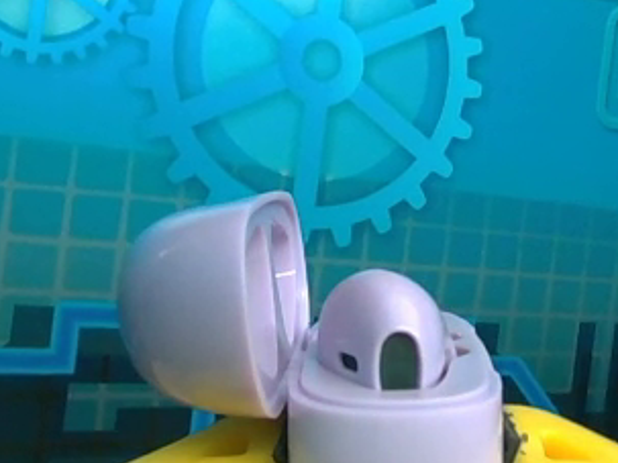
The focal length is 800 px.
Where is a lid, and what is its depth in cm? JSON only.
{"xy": [213, 280], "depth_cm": 7.1}
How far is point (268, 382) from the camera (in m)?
0.072
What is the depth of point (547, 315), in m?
0.722
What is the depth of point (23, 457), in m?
0.532
